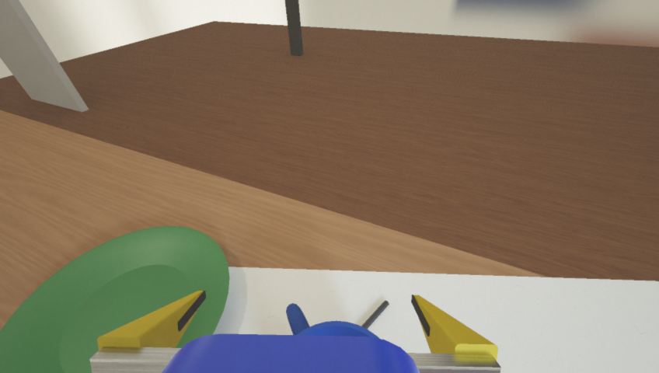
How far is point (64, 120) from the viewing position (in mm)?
2117

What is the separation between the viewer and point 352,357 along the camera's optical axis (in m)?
0.07

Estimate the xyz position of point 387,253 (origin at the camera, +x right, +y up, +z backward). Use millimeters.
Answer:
(68, -79, -322)

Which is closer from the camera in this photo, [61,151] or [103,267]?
[103,267]

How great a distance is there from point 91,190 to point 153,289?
0.25 metres

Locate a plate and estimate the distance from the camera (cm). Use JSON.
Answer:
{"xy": [114, 298], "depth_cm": 28.6}

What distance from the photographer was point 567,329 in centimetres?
25.2

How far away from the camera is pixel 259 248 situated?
33.4 centimetres

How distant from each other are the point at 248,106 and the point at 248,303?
7.038 feet

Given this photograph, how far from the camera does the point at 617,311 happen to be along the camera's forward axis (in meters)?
0.26

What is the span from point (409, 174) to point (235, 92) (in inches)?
69.80

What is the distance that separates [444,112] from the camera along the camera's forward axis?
201.9cm

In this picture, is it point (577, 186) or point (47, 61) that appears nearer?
point (577, 186)

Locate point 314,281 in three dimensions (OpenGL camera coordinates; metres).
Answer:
(-0.016, -0.103, -0.297)

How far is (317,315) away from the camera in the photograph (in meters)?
0.27

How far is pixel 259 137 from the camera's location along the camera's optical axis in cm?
183.1

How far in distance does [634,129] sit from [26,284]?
2752 millimetres

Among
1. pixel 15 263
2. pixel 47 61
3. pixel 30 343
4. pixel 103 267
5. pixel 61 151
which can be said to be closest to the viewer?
pixel 30 343
